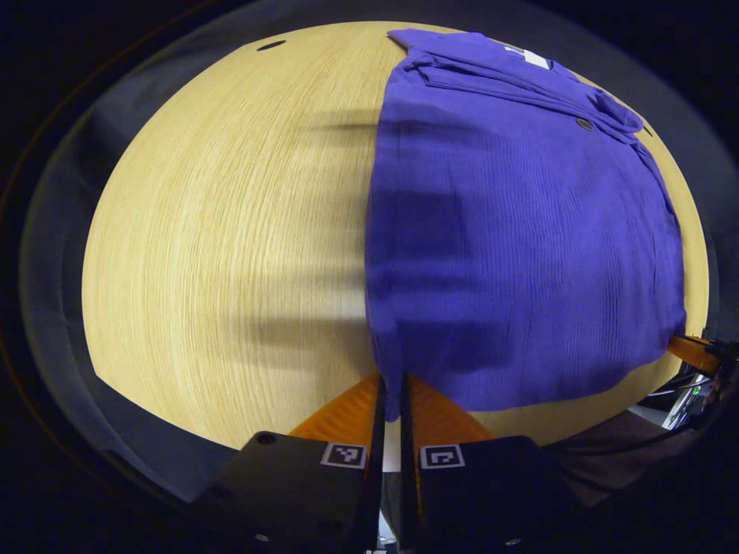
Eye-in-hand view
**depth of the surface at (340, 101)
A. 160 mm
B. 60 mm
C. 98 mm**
A

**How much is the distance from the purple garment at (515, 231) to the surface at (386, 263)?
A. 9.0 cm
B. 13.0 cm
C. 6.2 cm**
A

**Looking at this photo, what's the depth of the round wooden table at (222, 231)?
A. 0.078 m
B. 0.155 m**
B

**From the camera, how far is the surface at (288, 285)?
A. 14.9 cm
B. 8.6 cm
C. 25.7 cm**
A

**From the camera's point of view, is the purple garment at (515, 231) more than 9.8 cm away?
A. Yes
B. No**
A

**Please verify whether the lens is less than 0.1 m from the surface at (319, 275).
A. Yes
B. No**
B

